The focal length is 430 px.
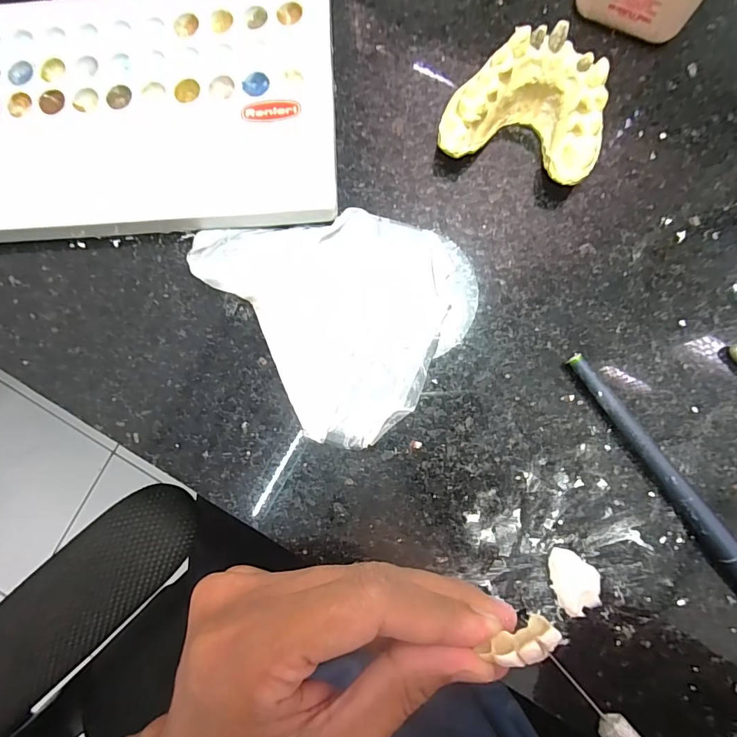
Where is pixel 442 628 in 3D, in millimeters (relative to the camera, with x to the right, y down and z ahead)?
(21, 76, 120)

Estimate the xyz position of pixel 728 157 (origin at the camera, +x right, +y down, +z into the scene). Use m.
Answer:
(0.133, -0.077, 0.175)

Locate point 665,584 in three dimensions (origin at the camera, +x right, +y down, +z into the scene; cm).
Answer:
(10.6, 7.8, 15.4)

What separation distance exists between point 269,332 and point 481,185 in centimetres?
10.0

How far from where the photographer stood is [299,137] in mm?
170

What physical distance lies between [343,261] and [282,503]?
97mm

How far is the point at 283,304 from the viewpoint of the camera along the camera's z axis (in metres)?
0.170

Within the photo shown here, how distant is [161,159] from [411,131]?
0.324 ft

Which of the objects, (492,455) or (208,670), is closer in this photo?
(208,670)

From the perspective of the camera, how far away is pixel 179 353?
170mm

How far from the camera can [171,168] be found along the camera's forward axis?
0.563 feet

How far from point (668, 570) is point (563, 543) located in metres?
0.037

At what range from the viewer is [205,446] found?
0.539ft

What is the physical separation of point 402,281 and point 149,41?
136 mm

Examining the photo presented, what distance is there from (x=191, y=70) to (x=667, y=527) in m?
0.246

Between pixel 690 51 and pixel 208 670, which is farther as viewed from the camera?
pixel 690 51

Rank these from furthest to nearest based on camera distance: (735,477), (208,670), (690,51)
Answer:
1. (690,51)
2. (735,477)
3. (208,670)

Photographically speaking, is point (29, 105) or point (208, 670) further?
point (29, 105)

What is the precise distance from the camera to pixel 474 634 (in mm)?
123

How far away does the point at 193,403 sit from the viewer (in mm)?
167

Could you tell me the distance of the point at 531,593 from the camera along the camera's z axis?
154 millimetres

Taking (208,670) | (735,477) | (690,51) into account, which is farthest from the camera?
(690,51)

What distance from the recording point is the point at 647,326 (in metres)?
0.167
